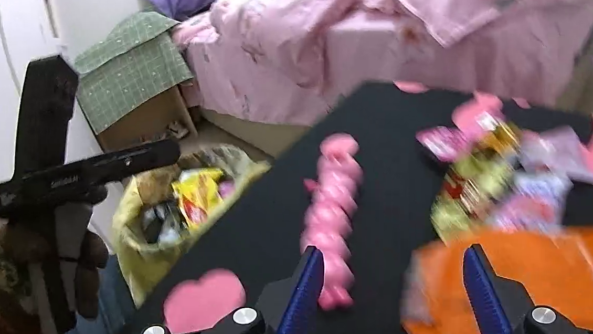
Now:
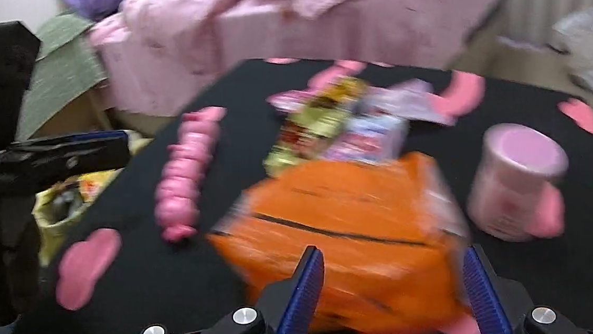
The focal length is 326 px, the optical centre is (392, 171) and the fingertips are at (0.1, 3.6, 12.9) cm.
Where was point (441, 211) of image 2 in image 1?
out of view
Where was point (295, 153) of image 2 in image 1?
[462, 212]
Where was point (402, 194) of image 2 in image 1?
[591, 277]
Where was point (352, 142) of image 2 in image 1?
[523, 204]
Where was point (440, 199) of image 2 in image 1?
out of view
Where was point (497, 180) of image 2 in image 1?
out of view
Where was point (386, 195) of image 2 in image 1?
[577, 277]
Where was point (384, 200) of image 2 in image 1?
[576, 283]
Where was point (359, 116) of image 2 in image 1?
[522, 171]
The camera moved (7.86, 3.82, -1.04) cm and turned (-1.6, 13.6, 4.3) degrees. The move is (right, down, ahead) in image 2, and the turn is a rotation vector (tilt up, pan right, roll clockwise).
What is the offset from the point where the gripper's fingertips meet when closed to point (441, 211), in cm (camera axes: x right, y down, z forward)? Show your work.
Same point in image 1: out of view, so can't triangulate
Estimated depth ≈ 17.5 cm
Right of the camera = (x - centre x) × depth / focal length = (441 - 392) × 17.5 / 326 = 2.6 cm
Down from the camera = (y - centre y) × depth / focal length = (211 - 171) × 17.5 / 326 = 2.1 cm
From the fingertips = (right, down, depth) - fingertips = (2.6, 2.1, 17.5) - (0.1, 3.6, 12.9) = (2.5, -1.5, 4.6) cm
Between the fingers? no
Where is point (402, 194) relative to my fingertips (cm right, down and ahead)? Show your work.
Same point in image 1: (591, 277)
Lens distortion: too large to triangulate
Estimated depth ≈ 20.2 cm
Right of the camera = (x - centre x) × depth / focal length = (402 - 392) × 20.2 / 326 = 0.6 cm
Down from the camera = (y - centre y) × depth / focal length = (194 - 171) × 20.2 / 326 = 1.4 cm
From the fingertips = (right, down, depth) - fingertips = (0.6, 1.4, 20.2) - (0.1, 3.6, 12.9) = (0.5, -2.2, 7.3) cm
Between the fingers? no
